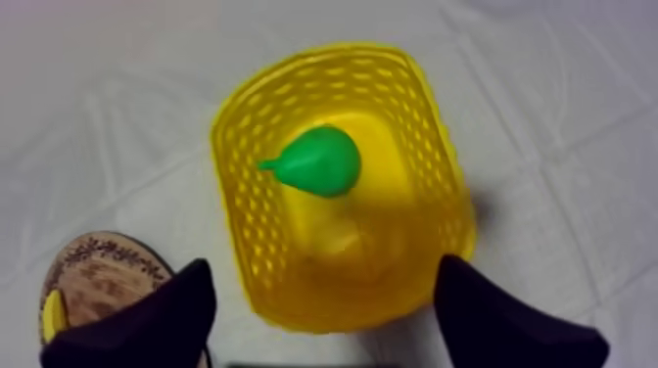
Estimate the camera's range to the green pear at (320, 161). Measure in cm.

34.4cm

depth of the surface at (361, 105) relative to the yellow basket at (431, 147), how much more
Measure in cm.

6.9cm

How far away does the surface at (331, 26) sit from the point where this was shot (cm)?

42.1cm

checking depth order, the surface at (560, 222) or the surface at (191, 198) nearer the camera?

the surface at (560, 222)

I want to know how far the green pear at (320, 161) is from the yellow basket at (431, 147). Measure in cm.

10.0cm

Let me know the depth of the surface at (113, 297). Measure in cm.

39.9cm

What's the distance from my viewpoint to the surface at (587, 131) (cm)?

35.3cm

